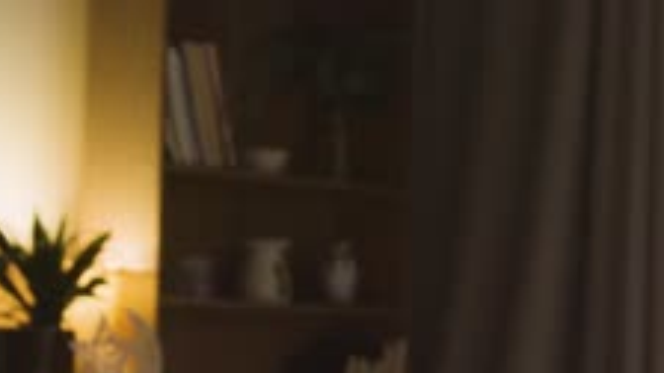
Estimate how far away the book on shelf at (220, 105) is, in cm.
472.7
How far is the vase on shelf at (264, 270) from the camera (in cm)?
485.2
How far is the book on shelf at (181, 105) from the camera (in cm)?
467.6
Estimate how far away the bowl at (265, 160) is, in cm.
483.6
